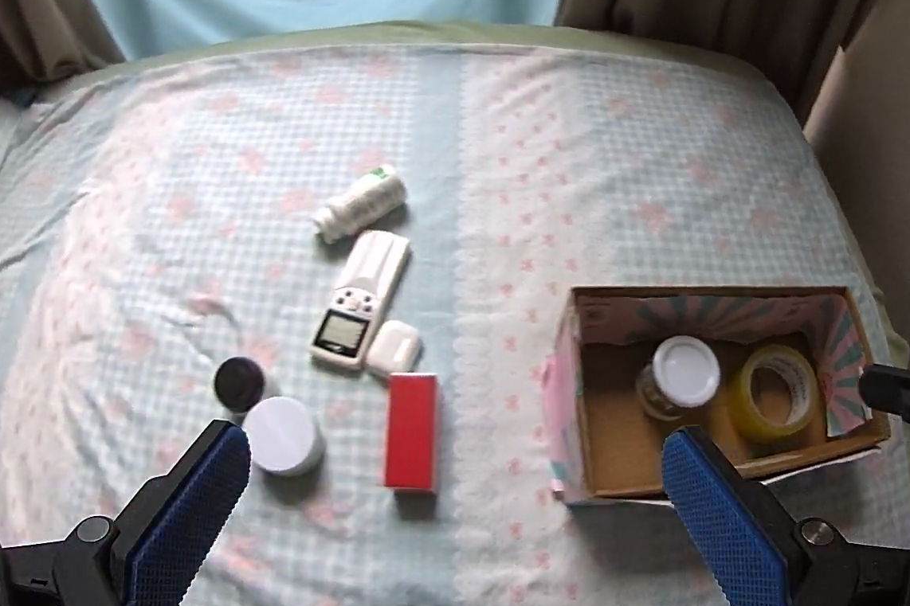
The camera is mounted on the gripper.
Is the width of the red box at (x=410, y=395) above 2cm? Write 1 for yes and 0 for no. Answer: 1
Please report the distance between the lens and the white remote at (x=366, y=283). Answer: 50.4cm.
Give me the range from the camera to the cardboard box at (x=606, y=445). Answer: 42.8cm.
